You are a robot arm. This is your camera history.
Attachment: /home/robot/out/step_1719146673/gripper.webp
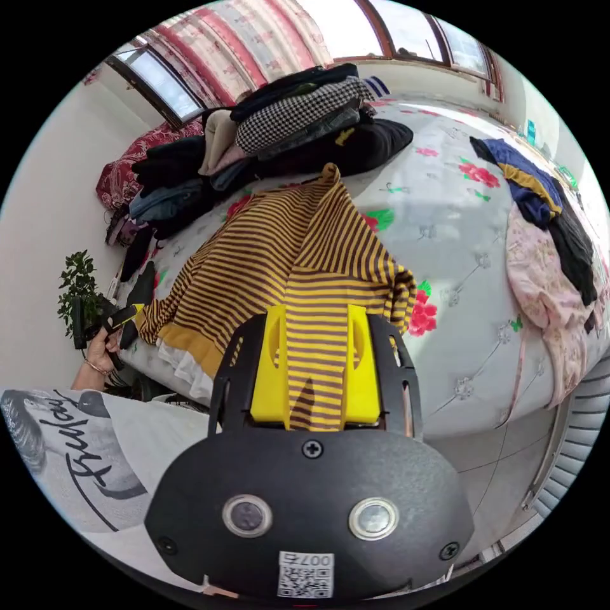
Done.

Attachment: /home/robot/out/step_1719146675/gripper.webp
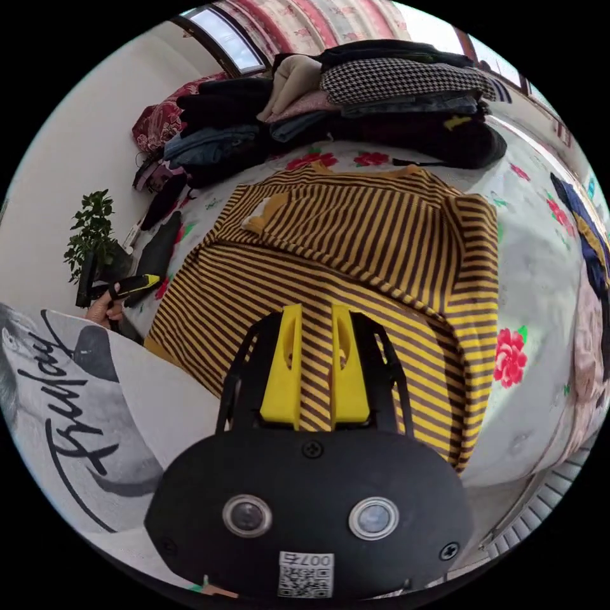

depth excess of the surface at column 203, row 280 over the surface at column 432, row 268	145 millimeters
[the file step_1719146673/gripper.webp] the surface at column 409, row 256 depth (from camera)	284 millimeters
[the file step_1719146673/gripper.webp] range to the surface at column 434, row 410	192 millimeters
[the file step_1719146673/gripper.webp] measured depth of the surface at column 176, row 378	362 millimeters
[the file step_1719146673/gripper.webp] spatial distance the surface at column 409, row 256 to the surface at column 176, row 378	592 millimeters
